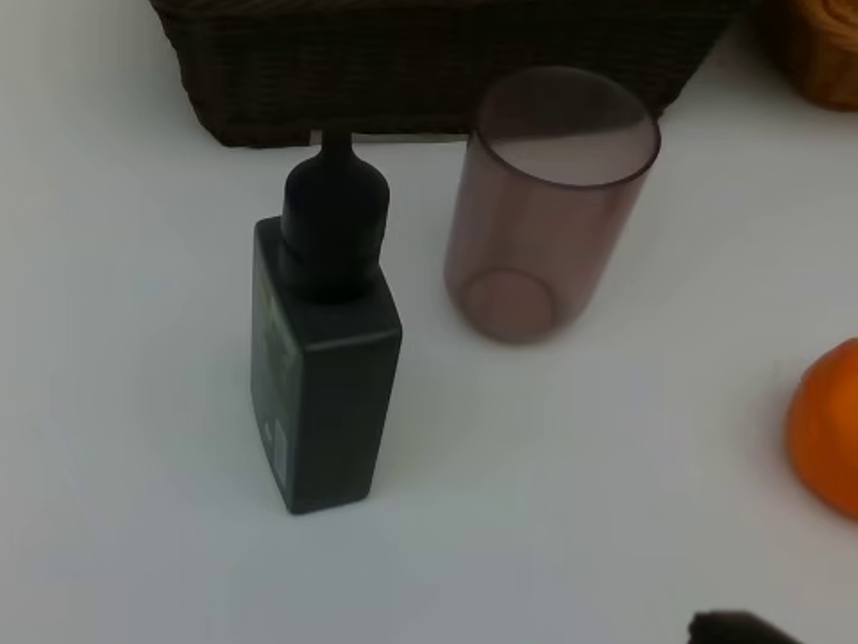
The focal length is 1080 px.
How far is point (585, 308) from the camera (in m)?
0.467
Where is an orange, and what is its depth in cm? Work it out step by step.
Location: (824, 408)
Opposite edges: (822, 356), (822, 499)
Size in the image = 499 - 356 = 143 px
Real size ≈ 5.5 cm
Distance = focal length · real size / size in the image = 1080 · 5.5 / 143 = 41.5 cm
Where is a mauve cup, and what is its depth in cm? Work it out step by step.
Location: (562, 154)
Opposite edges: (476, 328), (594, 73)
Size in the image = √((594 - 476)² + (328 - 73)²) = 281 px
Real size ≈ 11.1 cm
Distance = focal length · real size / size in the image = 1080 · 11.1 / 281 = 42.7 cm
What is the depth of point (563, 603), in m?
0.396
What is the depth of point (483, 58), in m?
0.487
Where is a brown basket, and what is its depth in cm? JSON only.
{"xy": [295, 43], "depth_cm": 46.6}
